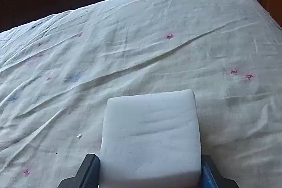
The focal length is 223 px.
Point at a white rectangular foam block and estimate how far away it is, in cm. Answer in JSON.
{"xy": [150, 138], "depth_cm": 12.2}
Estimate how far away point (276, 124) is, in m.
0.13
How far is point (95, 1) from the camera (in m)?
1.25
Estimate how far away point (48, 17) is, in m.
0.33
